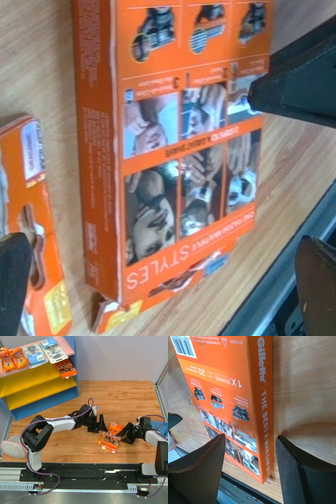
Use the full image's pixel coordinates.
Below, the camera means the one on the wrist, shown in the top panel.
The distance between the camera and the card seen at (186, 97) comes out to 204 millimeters.
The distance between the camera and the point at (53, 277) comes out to 201 millimeters.
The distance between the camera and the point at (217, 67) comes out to 216 millimeters.
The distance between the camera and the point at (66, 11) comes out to 182 millimeters.
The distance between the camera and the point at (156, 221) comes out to 210 millimeters.
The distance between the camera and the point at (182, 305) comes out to 287 millimeters.
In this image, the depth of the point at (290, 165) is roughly 342 millimeters.
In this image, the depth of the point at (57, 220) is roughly 202 millimeters.
